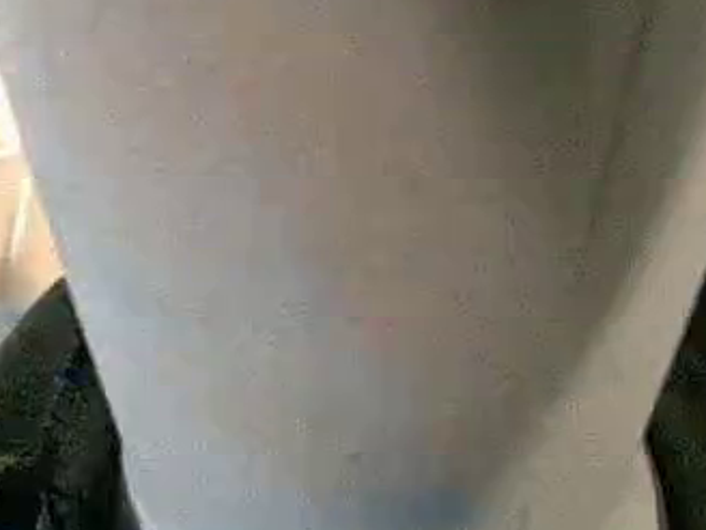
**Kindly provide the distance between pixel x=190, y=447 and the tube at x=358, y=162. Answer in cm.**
2.9 centimeters

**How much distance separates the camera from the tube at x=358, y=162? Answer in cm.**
4.5 centimeters

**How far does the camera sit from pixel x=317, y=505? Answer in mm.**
63 millimeters

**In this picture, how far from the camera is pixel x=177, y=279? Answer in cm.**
5.2 centimeters

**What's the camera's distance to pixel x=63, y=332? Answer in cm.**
8.3 centimeters

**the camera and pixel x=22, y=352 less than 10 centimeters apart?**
yes

